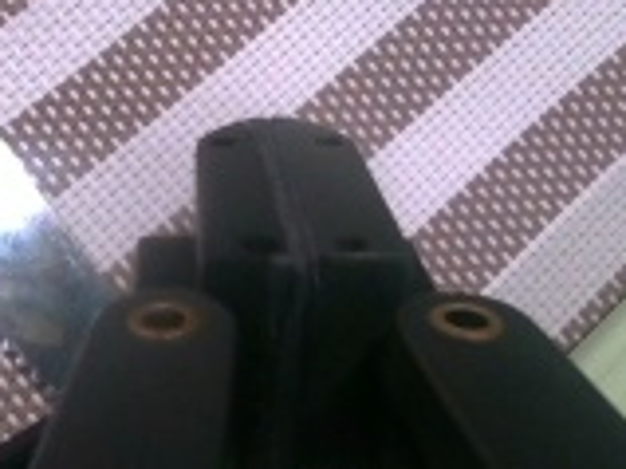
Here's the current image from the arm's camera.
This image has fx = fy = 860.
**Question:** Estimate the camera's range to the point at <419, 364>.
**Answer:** approximately 7.4 centimetres

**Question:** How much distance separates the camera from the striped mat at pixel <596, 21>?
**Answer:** approximately 12.8 centimetres

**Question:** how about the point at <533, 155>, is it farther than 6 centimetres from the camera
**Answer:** yes

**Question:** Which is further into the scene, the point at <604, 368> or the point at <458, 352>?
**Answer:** the point at <604, 368>

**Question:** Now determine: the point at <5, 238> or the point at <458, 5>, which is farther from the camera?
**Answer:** the point at <458, 5>

